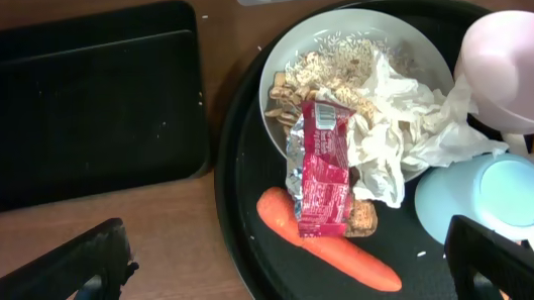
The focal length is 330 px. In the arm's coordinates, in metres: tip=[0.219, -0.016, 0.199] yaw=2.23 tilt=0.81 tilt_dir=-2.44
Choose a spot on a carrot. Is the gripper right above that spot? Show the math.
Carrot: pixel (329, 247)
Going straight down, the gripper lands at: (297, 238)
Error right in the picture ≈ 0.026 m
Error up in the picture ≈ -0.007 m
Picture right, in the arm's axes = (cos(yaw), sin(yaw)) = (cos(2.23), sin(2.23)) = (-0.612, 0.790)
Picture up, in the arm's axes = (-sin(yaw), cos(yaw)) = (-0.790, -0.612)
Move = error right · picture right + error up · picture up = 0.026 · (-0.612, 0.790) + (-0.007) · (-0.790, -0.612) = (-0.010, 0.025) m
Target = tip + move = (0.219, -0.016) + (-0.010, 0.025) = (0.209, 0.009) m
Length of the move = √((-0.010)² + 0.025²) = 0.027 m
Lined up (within 0.02 m)? 0.027 ≥ 0.02, so no
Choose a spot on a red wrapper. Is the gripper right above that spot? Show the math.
Red wrapper: pixel (321, 168)
Going straight down, the gripper lands at: (297, 238)
Error right in the picture ≈ 0.019 m
Error up in the picture ≈ 0.050 m
Picture right, in the arm's axes = (cos(yaw), sin(yaw)) = (cos(2.23), sin(2.23)) = (-0.612, 0.790)
Picture up, in the arm's axes = (-sin(yaw), cos(yaw)) = (-0.790, -0.612)
Move = error right · picture right + error up · picture up = 0.019 · (-0.612, 0.790) + 0.050 · (-0.790, -0.612) = (-0.051, -0.016) m
Target = tip + move = (0.219, -0.016) + (-0.051, -0.016) = (0.168, -0.032) m
Length of the move = √((-0.051)² + (-0.016)²) = 0.053 m
Lined up (within 0.02 m)? 0.053 ≥ 0.02, so no
